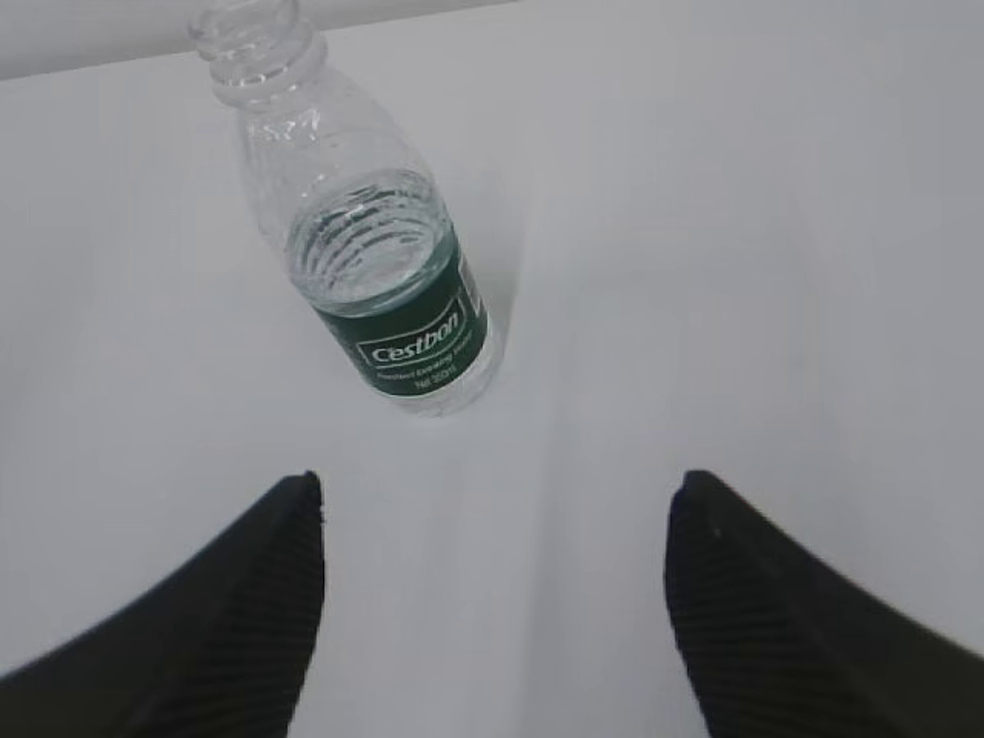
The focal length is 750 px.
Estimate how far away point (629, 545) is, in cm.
27.2
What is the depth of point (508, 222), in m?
0.37
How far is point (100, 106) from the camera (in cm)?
52.0
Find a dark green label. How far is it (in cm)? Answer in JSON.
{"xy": [411, 349], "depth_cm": 27.4}
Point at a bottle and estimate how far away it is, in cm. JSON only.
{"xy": [343, 196], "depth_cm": 23.2}
